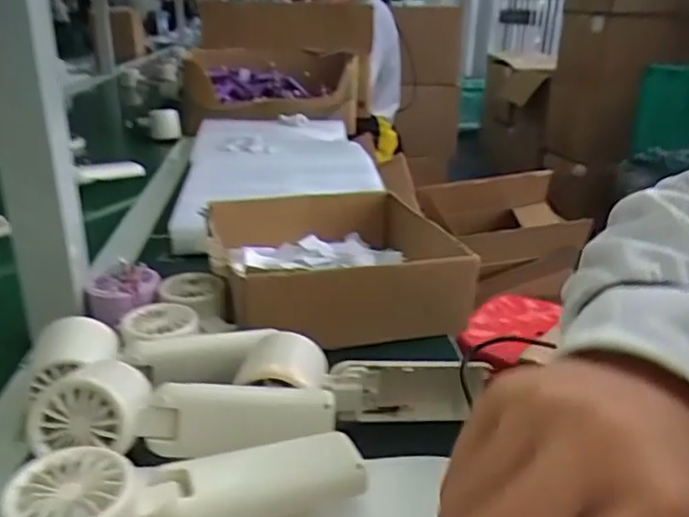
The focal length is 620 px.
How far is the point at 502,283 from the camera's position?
1.629 meters

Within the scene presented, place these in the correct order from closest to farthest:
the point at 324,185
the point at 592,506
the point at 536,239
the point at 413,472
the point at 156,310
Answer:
the point at 592,506 → the point at 413,472 → the point at 156,310 → the point at 324,185 → the point at 536,239

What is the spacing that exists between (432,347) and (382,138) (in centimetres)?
143.3

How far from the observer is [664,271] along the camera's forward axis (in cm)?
29.3

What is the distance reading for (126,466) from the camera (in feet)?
0.937

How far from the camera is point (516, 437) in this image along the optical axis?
192 millimetres

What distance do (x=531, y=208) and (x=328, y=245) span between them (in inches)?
50.06

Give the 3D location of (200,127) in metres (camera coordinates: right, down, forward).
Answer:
(-0.278, -0.254, 1.198)

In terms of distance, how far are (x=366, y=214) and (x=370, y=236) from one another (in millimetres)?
28

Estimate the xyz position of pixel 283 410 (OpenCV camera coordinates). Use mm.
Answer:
(-36, 89, 363)

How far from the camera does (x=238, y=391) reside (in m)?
0.364

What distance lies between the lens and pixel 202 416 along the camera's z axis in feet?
1.169

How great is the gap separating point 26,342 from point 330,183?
0.489 meters

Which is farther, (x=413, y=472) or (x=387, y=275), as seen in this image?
(x=387, y=275)

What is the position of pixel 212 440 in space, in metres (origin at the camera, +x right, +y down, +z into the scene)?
(-0.077, 0.106, 0.360)

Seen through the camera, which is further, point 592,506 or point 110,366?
point 110,366

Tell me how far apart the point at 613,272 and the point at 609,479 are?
161 millimetres

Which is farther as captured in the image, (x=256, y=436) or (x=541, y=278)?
(x=541, y=278)

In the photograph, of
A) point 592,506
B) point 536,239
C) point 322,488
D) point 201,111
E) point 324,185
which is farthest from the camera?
point 536,239

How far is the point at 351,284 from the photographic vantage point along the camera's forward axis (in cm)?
47.3

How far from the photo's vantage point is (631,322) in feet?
0.799

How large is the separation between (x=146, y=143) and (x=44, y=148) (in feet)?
2.663

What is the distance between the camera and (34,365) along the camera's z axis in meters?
0.419
